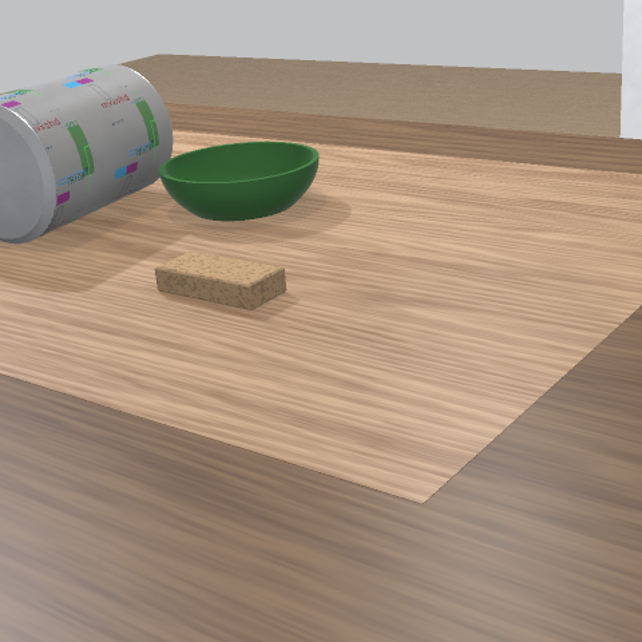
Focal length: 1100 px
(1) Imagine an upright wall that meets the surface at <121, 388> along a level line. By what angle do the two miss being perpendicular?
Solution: roughly 0 degrees
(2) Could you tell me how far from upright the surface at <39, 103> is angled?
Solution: roughly 62 degrees
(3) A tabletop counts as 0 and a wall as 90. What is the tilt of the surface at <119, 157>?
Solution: roughly 86 degrees
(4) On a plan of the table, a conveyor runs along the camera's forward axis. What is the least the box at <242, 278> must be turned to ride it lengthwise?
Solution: roughly 52 degrees
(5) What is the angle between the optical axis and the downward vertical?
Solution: roughly 67 degrees
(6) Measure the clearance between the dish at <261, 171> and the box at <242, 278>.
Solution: roughly 6 cm
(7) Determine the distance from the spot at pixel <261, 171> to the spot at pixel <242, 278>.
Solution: roughly 18 cm
